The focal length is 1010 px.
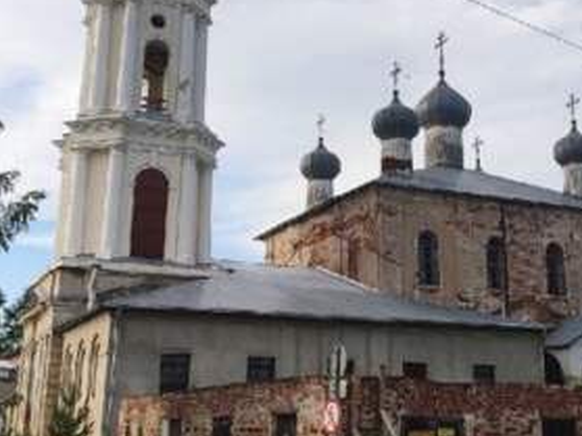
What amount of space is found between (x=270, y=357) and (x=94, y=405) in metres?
4.38

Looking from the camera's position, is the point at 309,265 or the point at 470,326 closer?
the point at 470,326

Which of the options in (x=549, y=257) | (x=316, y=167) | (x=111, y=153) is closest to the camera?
(x=111, y=153)

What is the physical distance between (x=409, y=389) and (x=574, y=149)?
80.9ft

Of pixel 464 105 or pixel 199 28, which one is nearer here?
pixel 199 28

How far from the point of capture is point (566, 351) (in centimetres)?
3076

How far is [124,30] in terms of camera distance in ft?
102

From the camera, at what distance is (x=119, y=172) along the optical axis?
98.5 feet

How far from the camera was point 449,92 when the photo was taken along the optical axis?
3987cm

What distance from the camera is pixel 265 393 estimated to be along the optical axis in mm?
19444

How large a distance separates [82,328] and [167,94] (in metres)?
8.14

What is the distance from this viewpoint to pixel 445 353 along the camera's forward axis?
90.5 feet

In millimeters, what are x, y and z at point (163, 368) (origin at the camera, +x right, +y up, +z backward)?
(-3064, -3612, -25079)

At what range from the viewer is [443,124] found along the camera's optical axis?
39392mm

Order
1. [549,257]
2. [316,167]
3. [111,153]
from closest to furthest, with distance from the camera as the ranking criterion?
[111,153], [549,257], [316,167]

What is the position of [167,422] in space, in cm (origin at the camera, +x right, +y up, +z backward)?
(-262, -435, -2226)

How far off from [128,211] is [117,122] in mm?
2684

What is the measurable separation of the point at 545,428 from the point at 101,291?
13824 millimetres

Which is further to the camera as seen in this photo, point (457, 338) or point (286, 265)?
point (286, 265)

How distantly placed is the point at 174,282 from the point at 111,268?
181 centimetres

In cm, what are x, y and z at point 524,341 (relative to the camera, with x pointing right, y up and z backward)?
(660, -346, -2859)

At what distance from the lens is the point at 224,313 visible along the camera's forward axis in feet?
83.4

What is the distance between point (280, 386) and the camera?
754 inches
